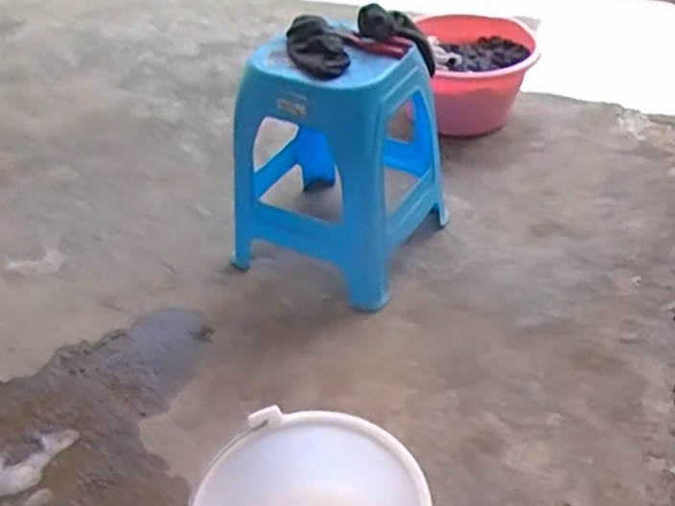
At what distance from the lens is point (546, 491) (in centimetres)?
107.5

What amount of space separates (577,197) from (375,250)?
565 mm

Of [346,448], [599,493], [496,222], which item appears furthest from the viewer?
[496,222]

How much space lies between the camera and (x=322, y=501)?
931 mm

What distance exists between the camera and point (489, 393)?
1203 millimetres

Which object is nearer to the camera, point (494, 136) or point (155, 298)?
point (155, 298)

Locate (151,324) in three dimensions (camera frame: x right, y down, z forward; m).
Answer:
(-0.336, 0.129, 1.331)

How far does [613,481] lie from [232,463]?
573 millimetres

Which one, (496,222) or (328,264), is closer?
(328,264)

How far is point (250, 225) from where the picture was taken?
1426mm

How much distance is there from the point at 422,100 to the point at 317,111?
247mm

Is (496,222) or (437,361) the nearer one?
(437,361)

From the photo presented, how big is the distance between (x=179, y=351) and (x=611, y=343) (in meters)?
0.78

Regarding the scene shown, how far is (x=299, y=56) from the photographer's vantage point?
3.966ft

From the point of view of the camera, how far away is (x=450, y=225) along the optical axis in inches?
60.55

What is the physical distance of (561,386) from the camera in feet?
4.01

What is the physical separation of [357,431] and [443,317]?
45.6cm

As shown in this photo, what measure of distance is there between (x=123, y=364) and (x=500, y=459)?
2.184 feet

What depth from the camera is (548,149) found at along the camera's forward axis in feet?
5.86

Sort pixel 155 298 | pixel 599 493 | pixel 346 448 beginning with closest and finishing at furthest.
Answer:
pixel 346 448 → pixel 599 493 → pixel 155 298

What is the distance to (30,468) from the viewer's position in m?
1.18

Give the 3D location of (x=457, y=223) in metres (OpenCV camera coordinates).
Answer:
(0.258, -0.063, 1.544)

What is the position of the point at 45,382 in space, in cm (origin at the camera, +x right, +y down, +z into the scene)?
(-51.5, 22.9, 130.7)
